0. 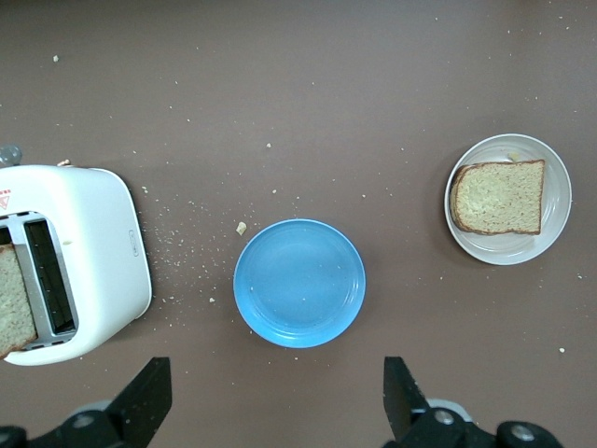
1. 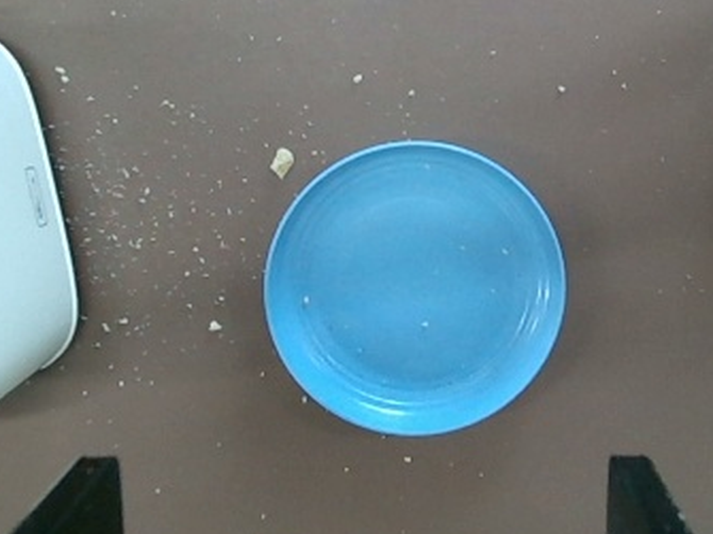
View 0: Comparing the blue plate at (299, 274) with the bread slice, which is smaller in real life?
The bread slice.
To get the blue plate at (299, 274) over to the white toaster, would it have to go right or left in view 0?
Left.
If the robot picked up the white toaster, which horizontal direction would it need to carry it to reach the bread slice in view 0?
Right.
